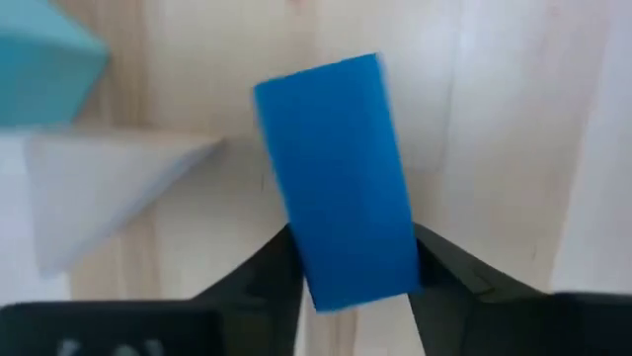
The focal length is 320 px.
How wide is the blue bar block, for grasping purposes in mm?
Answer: 31 millimeters
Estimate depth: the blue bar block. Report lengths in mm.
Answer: 81 millimeters
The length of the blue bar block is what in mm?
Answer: 61 millimeters
